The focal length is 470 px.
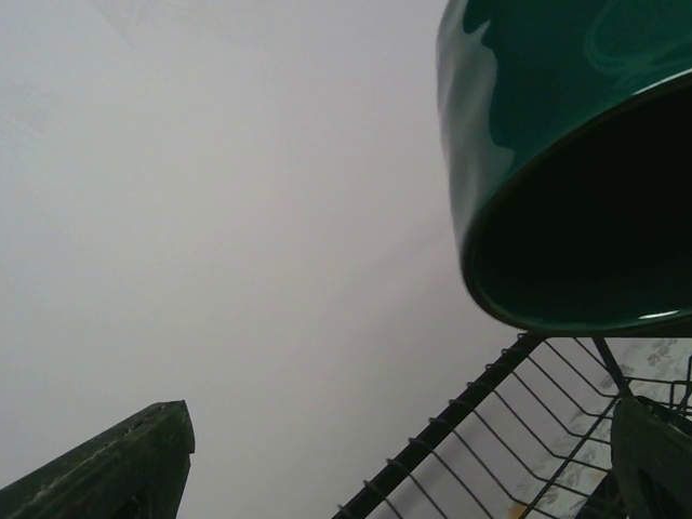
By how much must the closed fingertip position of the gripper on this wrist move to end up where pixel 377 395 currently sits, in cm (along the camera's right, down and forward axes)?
(2.7, 12.1, 43.9)

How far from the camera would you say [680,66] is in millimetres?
67

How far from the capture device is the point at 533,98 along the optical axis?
0.085 metres

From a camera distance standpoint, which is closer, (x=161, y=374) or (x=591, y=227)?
(x=591, y=227)

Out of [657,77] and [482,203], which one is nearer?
[657,77]

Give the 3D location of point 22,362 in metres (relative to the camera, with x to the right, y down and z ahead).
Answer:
(-0.270, 0.087, 0.416)

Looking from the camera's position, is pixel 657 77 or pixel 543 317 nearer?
pixel 657 77

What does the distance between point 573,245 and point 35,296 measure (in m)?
0.443

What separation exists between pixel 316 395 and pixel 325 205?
0.208 meters

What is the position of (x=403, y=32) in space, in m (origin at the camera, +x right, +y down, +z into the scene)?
(0.076, -0.295, 0.602)

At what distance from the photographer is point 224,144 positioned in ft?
1.638

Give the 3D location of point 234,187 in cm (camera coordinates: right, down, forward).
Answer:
(-11.4, -7.5, 49.8)

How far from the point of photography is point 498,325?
613 mm

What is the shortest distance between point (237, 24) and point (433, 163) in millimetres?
278

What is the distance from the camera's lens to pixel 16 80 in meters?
0.438

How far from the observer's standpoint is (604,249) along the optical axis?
0.452 ft

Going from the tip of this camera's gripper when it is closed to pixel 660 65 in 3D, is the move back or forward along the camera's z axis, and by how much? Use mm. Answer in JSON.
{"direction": "back", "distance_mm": 26}

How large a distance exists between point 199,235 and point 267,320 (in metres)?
0.110

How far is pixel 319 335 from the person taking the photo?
516 mm

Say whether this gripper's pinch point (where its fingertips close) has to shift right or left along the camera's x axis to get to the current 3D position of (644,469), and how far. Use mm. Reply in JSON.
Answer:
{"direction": "right", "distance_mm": 42}

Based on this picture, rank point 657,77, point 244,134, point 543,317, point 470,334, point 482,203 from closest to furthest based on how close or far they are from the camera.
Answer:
point 657,77, point 482,203, point 543,317, point 244,134, point 470,334

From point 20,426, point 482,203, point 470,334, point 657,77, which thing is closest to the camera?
point 657,77

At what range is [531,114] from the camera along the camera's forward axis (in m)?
0.085

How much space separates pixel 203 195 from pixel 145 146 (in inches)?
2.74

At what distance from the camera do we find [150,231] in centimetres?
46.4

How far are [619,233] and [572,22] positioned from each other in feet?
0.259

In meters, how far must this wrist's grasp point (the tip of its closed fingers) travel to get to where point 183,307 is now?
0.408
